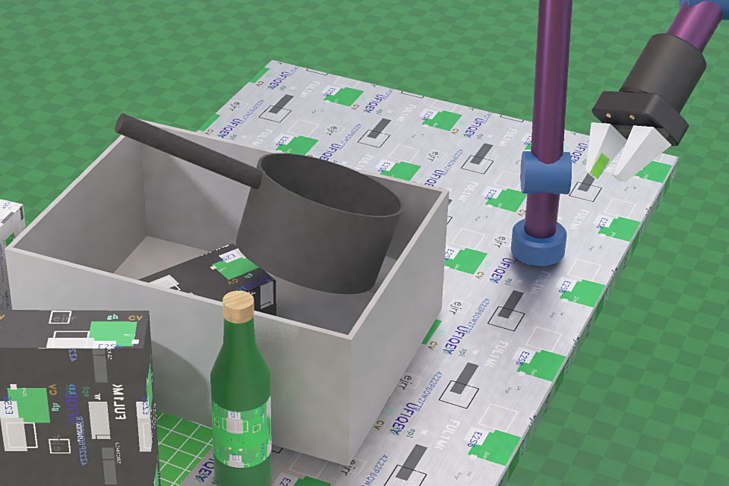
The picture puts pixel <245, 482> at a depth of 1.65 m.
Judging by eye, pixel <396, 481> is 1.68 m from the camera.
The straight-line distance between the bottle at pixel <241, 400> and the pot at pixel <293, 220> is 0.23 m.
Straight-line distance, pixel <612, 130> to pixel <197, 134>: 0.57 m.
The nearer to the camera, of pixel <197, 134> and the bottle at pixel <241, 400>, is the bottle at pixel <241, 400>.
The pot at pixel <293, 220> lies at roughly 1.72 m from the camera.
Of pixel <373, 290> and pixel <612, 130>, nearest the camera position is pixel <612, 130>.
